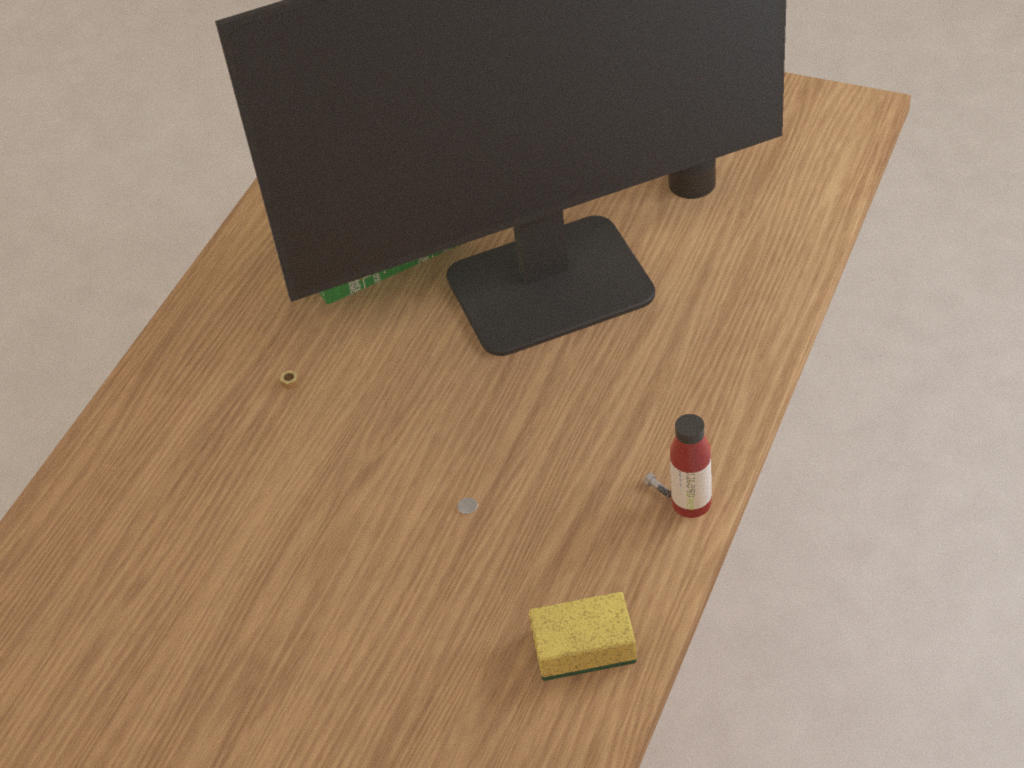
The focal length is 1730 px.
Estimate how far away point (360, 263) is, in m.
1.941
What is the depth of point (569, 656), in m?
1.692
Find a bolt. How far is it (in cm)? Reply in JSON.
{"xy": [656, 484], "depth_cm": 185.8}
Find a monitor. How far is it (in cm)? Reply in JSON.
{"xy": [492, 137], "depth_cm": 188.7}
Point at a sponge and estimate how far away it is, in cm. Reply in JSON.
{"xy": [583, 636], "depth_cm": 170.2}
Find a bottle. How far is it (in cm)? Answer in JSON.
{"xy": [690, 467], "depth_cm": 177.3}
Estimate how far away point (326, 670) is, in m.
1.750
